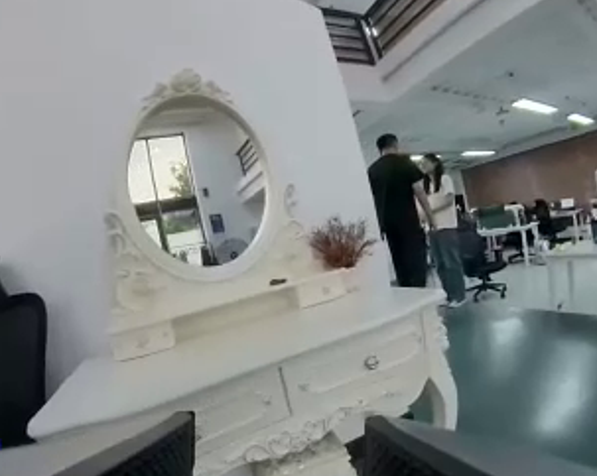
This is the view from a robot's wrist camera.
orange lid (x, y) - Orange lid not found
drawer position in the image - (367, 362)
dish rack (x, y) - Dish rack not found
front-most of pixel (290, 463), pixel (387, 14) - Pixel (290, 463)
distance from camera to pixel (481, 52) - 237.7 cm
